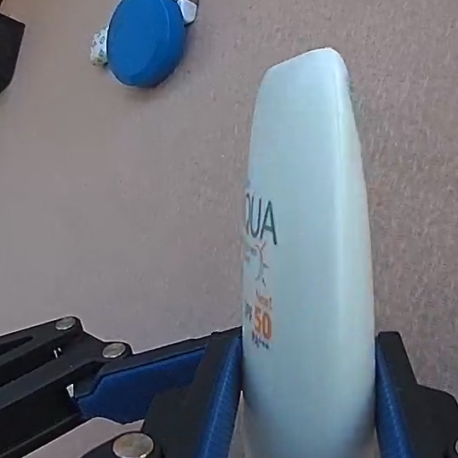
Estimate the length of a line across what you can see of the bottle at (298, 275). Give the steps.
Real size ~ 2.6 cm
Edges: (243, 276), (371, 275)
Size in the image = sqrt((371 - 243)**2 + (276 - 275)**2) = 128 px
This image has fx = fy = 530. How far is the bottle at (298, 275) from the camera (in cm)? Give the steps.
Distance from the camera = focal length * real size / size in the image = 530 * 2.6 / 128 = 10.8 cm
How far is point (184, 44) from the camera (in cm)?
24.3
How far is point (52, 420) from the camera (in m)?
0.124
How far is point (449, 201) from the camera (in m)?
0.148
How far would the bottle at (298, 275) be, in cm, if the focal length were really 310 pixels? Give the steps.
Distance from the camera = focal length * real size / size in the image = 310 * 2.6 / 128 = 6.3 cm
